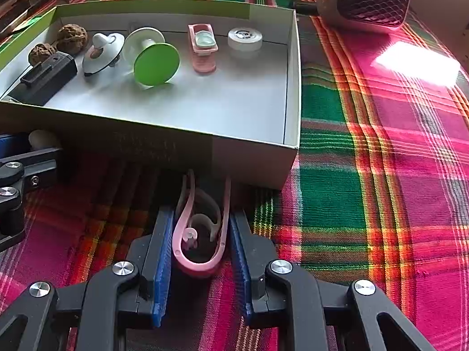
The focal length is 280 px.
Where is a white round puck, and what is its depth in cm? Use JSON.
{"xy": [245, 40], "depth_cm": 19.5}
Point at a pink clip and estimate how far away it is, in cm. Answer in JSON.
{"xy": [200, 240], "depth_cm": 11.1}
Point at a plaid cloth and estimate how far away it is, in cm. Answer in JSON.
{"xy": [403, 181], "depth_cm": 13.4}
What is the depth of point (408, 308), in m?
0.088
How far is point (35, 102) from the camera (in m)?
0.180
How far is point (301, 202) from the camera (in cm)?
13.1
